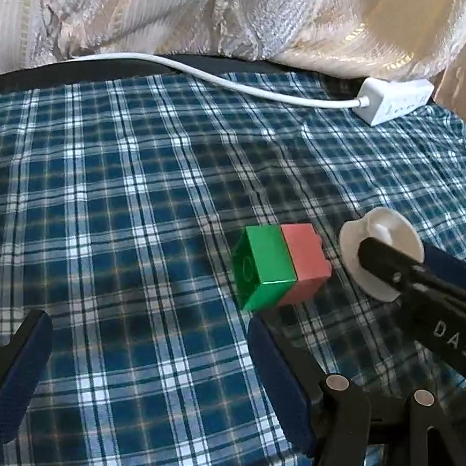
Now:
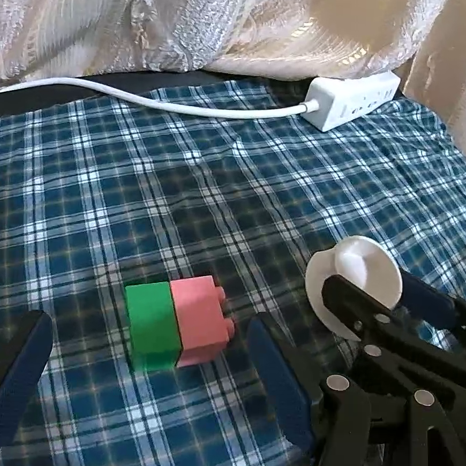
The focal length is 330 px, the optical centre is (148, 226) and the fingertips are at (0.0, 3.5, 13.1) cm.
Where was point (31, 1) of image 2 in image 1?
out of view
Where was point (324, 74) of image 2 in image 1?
[375, 75]
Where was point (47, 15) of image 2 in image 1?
out of view
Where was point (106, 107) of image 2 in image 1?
[183, 83]
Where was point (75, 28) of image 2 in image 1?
[164, 8]
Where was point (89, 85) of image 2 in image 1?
[165, 63]
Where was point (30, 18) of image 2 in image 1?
out of view
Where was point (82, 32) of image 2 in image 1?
[167, 12]
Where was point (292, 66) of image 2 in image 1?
[346, 66]
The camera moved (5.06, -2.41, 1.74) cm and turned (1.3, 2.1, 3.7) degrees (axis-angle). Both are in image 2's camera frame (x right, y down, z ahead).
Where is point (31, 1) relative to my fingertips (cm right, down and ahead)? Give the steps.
Same point in image 1: out of view, so can't triangulate
Depth by eye: about 21.1 cm
Right of the camera: about -9.6 cm
Down from the camera: about -18.4 cm
From the fingertips = (right, down, depth) - fingertips = (-9.6, -18.4, 21.1) - (0.0, 3.5, 13.1) = (-9.6, -21.9, 8.0) cm
Between the fingers? no
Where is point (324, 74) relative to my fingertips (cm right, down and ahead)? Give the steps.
Same point in image 1: (375, 75)
Lens distortion: too large to triangulate
Depth by eye: about 24.6 cm
Right of the camera: about 16.1 cm
Down from the camera: about -13.9 cm
From the fingertips = (right, down, depth) - fingertips = (16.1, -13.9, 24.6) - (0.0, 3.5, 13.1) = (16.1, -17.4, 11.5) cm
Between the fingers? no
